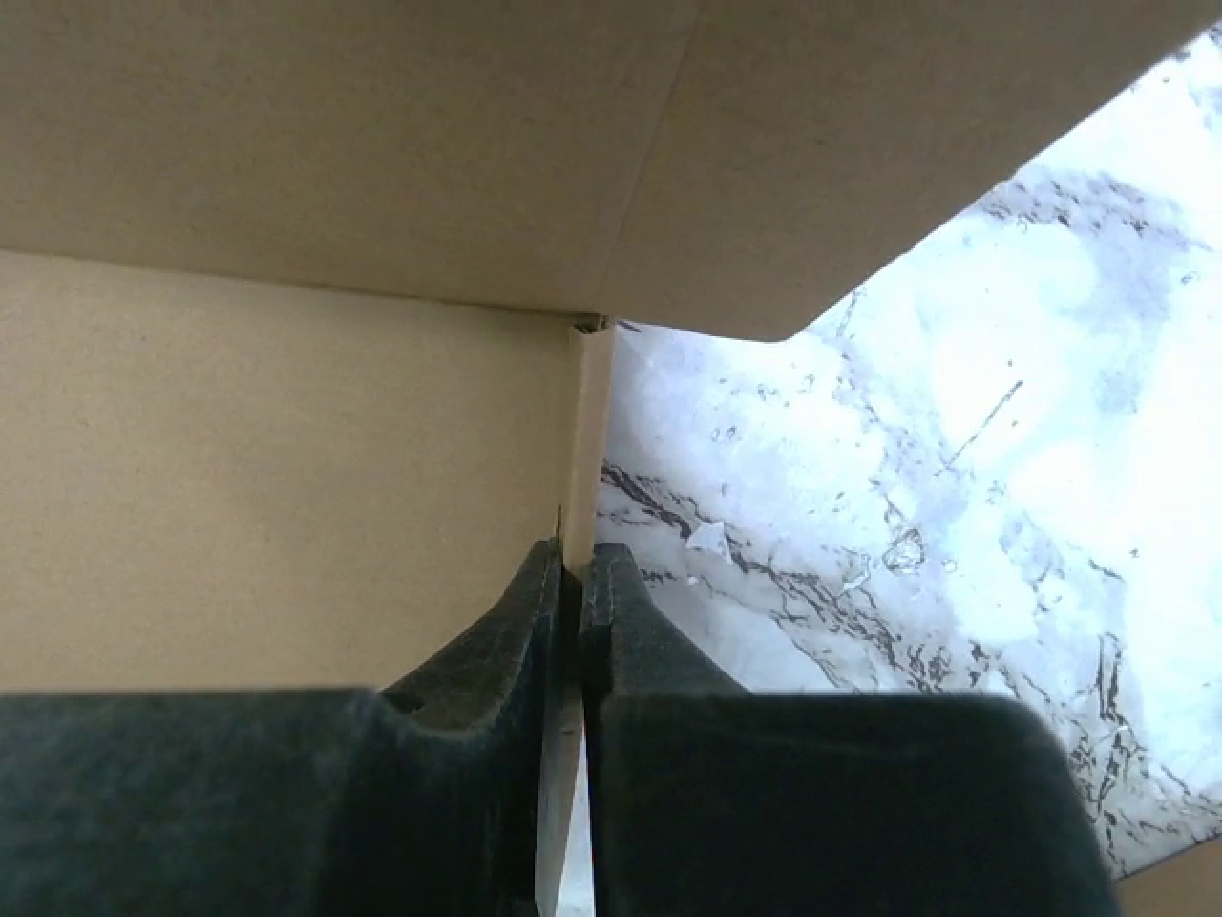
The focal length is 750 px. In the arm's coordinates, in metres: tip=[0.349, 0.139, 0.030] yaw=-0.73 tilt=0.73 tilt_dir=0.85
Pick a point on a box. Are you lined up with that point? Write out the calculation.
Box: pixel (319, 243)
Spot straight below the gripper: (582, 539)
Error right in the image: about -0.036 m
Error up in the image: about 0.055 m
Image right, in the arm's axes = (cos(yaw), sin(yaw)) = (cos(-0.73), sin(-0.73)) = (0.745, -0.667)
Image up, in the arm's axes = (-sin(yaw), cos(yaw)) = (0.667, 0.745)
Move = error right * image right + error up * image up = -0.036 * (0.745, -0.667) + 0.055 * (0.667, 0.745) = (0.010, 0.065) m
Goal = tip + move = (0.349, 0.139) + (0.010, 0.065) = (0.359, 0.204) m
Distance to move = sqrt(0.010^2 + 0.065^2) = 0.066 m
Lined up (within 0.02 m)? 0.066 >= 0.02, so no
